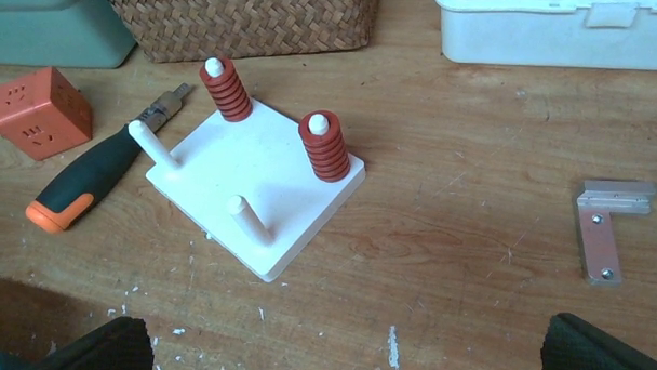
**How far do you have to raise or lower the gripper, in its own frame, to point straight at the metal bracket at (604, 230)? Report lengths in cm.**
8.0 centimetres down

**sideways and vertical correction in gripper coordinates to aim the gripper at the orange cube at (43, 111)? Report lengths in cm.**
28.4 centimetres left, then 3.6 centimetres down

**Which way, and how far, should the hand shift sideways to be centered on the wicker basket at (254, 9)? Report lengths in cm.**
9.1 centimetres left

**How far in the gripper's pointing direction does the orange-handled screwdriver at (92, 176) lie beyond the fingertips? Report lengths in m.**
0.255 metres

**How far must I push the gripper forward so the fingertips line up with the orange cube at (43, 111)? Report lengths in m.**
0.301 metres

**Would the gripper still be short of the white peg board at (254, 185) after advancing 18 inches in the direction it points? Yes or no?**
no

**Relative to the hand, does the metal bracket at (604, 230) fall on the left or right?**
right

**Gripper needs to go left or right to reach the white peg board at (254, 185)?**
left

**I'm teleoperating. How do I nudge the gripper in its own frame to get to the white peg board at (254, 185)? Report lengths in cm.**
7.8 centimetres left, then 8.0 centimetres down, then 23.8 centimetres forward

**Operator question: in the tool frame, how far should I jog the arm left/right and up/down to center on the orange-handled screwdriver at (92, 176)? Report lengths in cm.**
22.4 centimetres left, then 8.1 centimetres down

